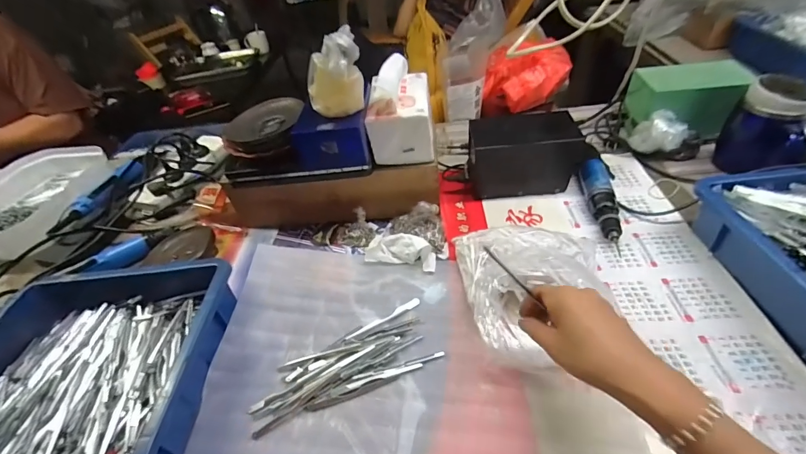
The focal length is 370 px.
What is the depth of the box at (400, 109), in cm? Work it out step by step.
Opposite edges: (394, 53), (408, 164)
Real size: about 16.5 cm
Apparent size = sqrt((408 - 394)^2 + (164 - 53)^2) = 112 px
Depth = focal length * real size / apparent size = 370 * 16.5 / 112 = 54.5 cm
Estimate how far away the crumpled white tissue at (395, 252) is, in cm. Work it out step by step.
Opposite edges: (364, 248), (436, 261)
Real size: about 10.3 cm
Apparent size = sqrt((436 - 364)^2 + (261 - 248)^2) = 73 px
Depth = focal length * real size / apparent size = 370 * 10.3 / 73 = 52.2 cm
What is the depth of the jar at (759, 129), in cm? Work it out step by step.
Opposite edges: (761, 75), (761, 168)
Real size: about 13.8 cm
Apparent size = 168 - 75 = 93 px
Depth = focal length * real size / apparent size = 370 * 13.8 / 93 = 54.9 cm
